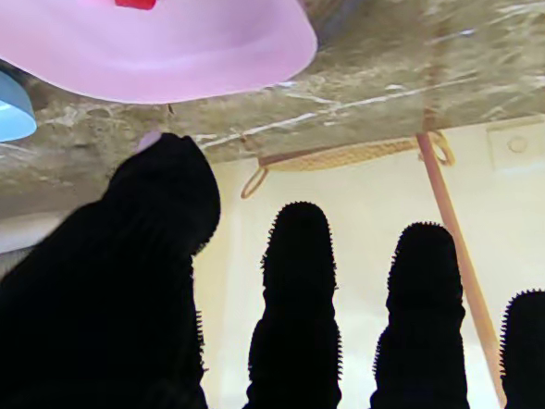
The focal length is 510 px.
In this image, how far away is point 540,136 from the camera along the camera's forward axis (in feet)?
1.35

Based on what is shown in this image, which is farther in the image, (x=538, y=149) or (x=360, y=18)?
(x=538, y=149)

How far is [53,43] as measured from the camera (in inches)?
9.04

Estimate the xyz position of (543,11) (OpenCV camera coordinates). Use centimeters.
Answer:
(12.9, -9.2, 24.5)

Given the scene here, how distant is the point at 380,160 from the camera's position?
0.46 meters

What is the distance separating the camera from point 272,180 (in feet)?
1.63

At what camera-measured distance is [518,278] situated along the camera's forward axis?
40.2 centimetres

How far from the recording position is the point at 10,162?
0.47 m

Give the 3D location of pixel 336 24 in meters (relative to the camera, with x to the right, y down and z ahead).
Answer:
(0.031, -0.088, 0.250)

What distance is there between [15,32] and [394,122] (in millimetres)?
277

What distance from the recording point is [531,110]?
38.4 cm

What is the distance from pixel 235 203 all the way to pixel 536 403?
41.8 centimetres

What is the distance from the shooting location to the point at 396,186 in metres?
0.45

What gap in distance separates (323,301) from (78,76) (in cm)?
18.9

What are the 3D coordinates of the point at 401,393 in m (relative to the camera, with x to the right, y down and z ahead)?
(0.028, 0.041, 0.109)

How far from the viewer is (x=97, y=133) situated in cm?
40.0

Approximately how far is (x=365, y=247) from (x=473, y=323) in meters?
0.11

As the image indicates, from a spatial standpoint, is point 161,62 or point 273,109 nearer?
point 161,62

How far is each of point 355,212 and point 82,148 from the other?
0.25 m

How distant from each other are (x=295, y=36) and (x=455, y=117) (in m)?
0.22
